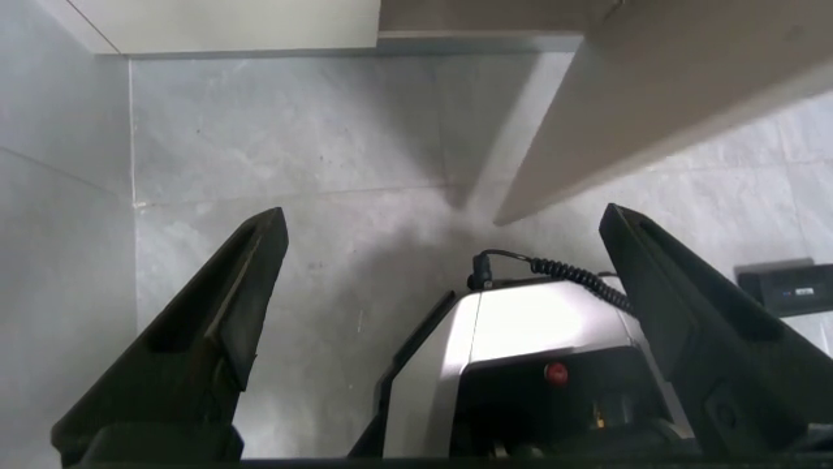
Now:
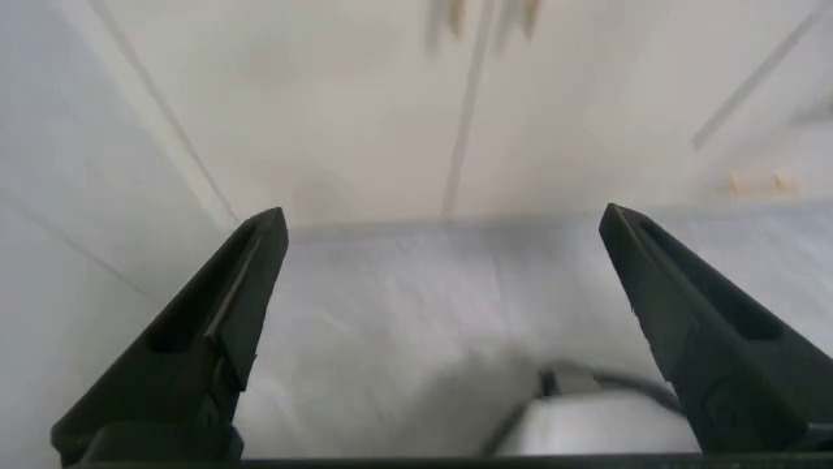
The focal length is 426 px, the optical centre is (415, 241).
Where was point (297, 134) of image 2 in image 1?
out of view
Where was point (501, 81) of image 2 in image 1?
out of view
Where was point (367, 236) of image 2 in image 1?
[283, 62]
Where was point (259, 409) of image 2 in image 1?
[172, 260]
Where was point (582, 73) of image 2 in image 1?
out of view
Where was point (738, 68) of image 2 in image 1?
out of view
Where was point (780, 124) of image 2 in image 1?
out of view
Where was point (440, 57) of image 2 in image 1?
out of view
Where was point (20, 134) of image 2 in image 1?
out of view
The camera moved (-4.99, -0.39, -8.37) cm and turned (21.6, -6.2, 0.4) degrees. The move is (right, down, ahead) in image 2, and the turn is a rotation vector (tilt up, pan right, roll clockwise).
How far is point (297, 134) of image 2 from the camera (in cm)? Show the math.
In image 1: out of view, so can't triangulate
Depth ≈ 60.9 cm
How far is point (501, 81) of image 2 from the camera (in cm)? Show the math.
In image 1: out of view, so can't triangulate
Depth ≈ 56.2 cm
